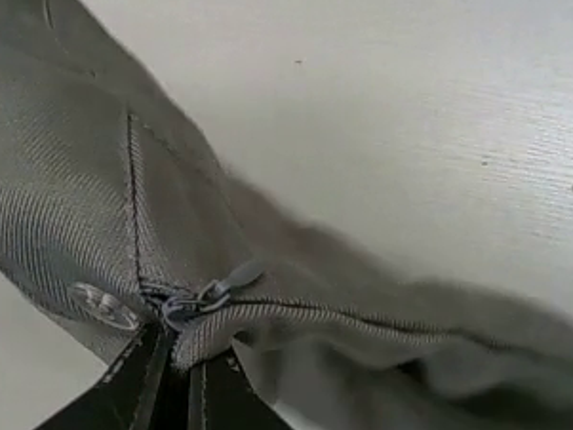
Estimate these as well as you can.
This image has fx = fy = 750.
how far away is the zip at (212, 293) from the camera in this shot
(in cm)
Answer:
Maybe 13.9 cm.
